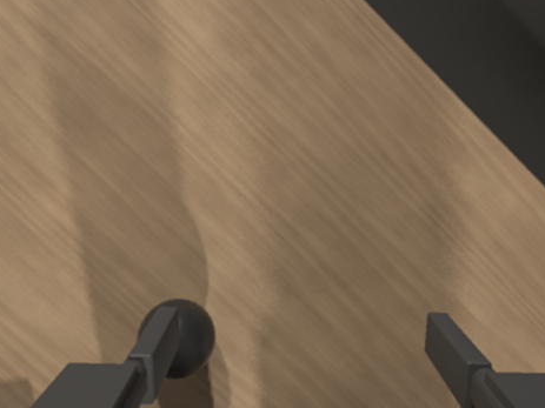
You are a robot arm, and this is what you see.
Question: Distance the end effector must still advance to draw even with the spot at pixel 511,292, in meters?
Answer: 0.128 meters

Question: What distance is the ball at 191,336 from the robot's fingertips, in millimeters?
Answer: 85 millimeters

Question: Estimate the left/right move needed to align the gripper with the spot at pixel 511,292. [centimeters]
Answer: 13.8 centimeters to the right

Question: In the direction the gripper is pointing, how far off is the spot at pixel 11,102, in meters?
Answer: 0.110 meters

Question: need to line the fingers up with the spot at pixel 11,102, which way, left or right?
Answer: Left

